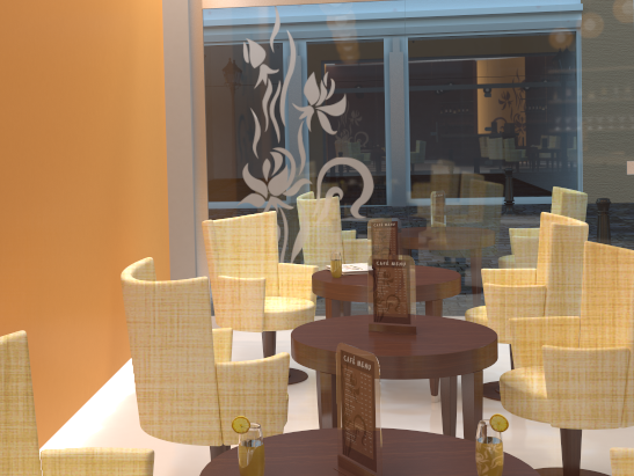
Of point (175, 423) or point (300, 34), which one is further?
point (300, 34)

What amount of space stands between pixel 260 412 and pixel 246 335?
12.4ft

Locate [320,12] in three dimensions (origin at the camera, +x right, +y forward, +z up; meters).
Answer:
(0.03, 7.78, 1.72)

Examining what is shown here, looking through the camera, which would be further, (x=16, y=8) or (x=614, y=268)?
(x=614, y=268)

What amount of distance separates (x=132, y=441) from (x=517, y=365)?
6.33 ft

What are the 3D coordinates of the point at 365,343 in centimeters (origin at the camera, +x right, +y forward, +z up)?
(20, 430, -43)

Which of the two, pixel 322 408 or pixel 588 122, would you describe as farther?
pixel 588 122

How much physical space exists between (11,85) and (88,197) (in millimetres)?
1338

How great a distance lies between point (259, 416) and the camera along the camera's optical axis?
13.3 ft

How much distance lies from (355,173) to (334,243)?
1.86ft

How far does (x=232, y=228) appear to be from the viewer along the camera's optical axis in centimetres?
669

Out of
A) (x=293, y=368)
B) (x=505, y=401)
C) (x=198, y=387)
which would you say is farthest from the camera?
(x=293, y=368)

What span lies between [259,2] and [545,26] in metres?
2.13

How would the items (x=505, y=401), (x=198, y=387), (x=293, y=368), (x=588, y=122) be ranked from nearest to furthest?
(x=198, y=387), (x=505, y=401), (x=293, y=368), (x=588, y=122)

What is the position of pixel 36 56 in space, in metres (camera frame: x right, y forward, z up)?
(-1.32, 4.71, 0.86)

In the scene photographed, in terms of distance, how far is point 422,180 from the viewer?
311 inches

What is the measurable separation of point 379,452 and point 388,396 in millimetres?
3518

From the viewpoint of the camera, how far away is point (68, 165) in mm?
5245

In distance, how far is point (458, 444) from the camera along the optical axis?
2971 millimetres

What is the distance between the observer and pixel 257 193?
7.96 m

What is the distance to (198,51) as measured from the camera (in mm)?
7847

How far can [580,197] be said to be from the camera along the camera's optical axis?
7.85 metres

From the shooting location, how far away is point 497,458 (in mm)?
2643
